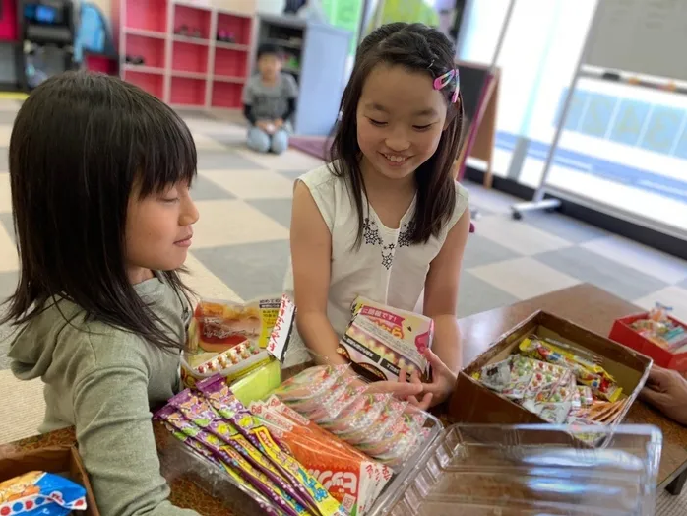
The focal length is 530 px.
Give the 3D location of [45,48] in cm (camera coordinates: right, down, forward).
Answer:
(-256, -180, 452)

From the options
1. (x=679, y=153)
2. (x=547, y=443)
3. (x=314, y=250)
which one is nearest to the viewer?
(x=547, y=443)

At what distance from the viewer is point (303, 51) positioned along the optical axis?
16.0 feet

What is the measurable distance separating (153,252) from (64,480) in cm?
24

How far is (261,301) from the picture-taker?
76cm

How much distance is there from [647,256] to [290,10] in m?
4.02

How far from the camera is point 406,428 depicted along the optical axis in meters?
0.67

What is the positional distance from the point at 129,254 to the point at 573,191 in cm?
392

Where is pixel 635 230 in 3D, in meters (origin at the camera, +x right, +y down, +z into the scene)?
(2.11, -0.20, 3.79)

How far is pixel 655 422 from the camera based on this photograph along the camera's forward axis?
871mm

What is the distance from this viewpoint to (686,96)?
3.13m

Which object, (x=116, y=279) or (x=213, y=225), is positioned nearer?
(x=116, y=279)

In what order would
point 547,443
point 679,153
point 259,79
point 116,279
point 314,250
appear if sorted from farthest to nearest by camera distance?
1. point 259,79
2. point 679,153
3. point 314,250
4. point 547,443
5. point 116,279

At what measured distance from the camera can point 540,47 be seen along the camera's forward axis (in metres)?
4.14

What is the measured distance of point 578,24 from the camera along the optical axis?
12.7 ft

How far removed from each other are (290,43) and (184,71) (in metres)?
1.19

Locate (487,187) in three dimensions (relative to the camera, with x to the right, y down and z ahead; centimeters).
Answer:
(126, -61, 459)

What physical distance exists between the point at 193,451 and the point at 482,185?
4415 millimetres

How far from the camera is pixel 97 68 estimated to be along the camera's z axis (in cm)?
499

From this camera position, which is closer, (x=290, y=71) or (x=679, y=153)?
(x=679, y=153)

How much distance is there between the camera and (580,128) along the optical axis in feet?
12.5

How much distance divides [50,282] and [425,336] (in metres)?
0.53
